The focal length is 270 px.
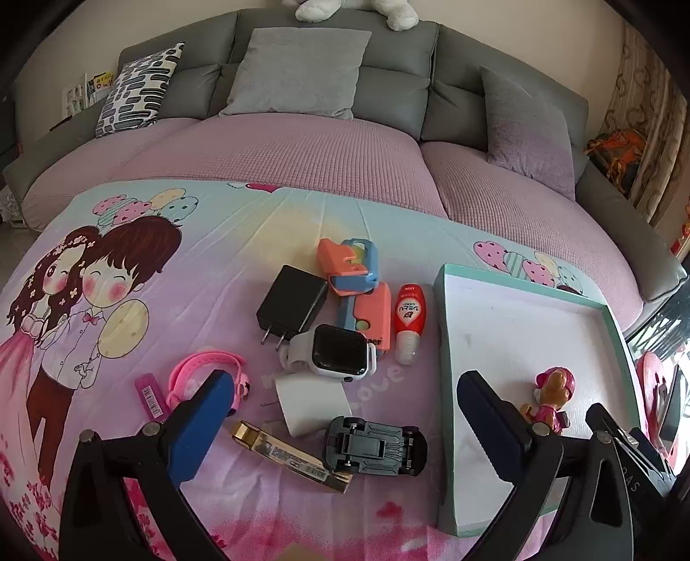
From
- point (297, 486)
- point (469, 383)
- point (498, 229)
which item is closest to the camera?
point (469, 383)

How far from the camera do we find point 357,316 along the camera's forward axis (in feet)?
0.69

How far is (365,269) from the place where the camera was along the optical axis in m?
0.21

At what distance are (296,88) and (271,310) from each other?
716mm

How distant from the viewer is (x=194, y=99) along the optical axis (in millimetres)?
681

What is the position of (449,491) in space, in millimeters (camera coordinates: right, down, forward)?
(67, 123, 124)

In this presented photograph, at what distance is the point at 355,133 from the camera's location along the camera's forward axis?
1.808 feet

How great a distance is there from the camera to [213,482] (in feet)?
0.42

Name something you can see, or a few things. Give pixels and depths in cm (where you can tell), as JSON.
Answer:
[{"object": "gold bar", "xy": [289, 455], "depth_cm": 13.9}, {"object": "white plug", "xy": [313, 404], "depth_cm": 15.6}, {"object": "black toy car", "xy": [375, 447], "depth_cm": 14.1}, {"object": "pink band", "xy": [207, 373]}]

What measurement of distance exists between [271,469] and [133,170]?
61.1 centimetres

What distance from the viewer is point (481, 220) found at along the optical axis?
1.384 feet

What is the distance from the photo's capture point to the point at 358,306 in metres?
0.22

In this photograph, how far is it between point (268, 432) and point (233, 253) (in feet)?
0.58

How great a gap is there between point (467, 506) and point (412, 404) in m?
0.10

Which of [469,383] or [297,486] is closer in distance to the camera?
[469,383]

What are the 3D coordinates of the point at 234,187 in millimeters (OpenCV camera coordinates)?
(-159, -160, 339)

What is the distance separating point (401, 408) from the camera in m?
0.18

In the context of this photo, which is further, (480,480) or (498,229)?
(498,229)
